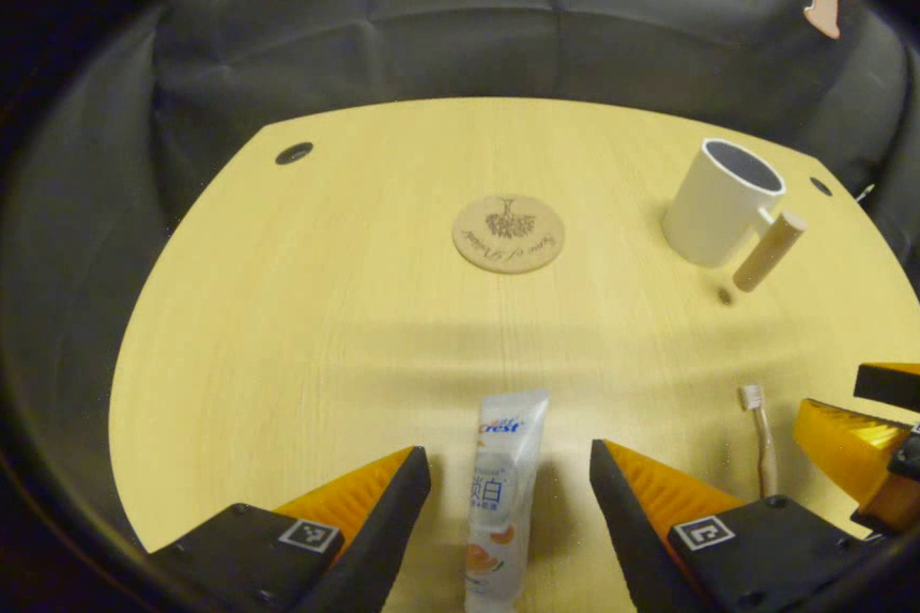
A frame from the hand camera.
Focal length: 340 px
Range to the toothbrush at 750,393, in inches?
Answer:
8.0
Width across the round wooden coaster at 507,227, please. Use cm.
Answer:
9.7
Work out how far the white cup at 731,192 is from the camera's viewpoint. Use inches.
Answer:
8.5
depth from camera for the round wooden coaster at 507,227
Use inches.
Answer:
11.6
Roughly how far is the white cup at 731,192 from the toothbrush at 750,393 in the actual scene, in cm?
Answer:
17.9
